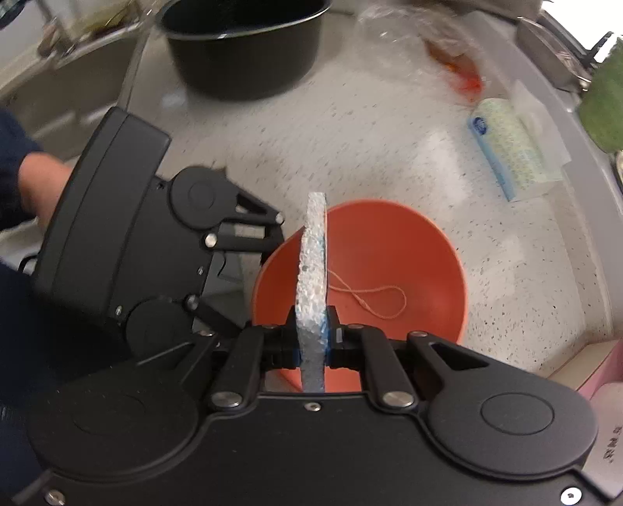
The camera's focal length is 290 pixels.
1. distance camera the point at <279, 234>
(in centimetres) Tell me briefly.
The point at <279, 234> is at a depth of 22.0 cm.
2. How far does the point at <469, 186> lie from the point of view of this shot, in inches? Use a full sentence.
Looking through the camera, the point at <469, 186> is about 12.3 in away.
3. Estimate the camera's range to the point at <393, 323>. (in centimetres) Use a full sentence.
The z-distance from the camera to the point at <393, 323> is 21.9 cm.
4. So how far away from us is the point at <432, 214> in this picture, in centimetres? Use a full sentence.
From the lens, the point at <432, 214> is about 29.3 cm away.
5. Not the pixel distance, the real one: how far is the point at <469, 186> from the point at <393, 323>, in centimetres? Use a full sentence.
In the real scene, the point at <469, 186> and the point at <393, 323> are separated by 20.5 cm, point to point.
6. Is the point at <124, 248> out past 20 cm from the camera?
No
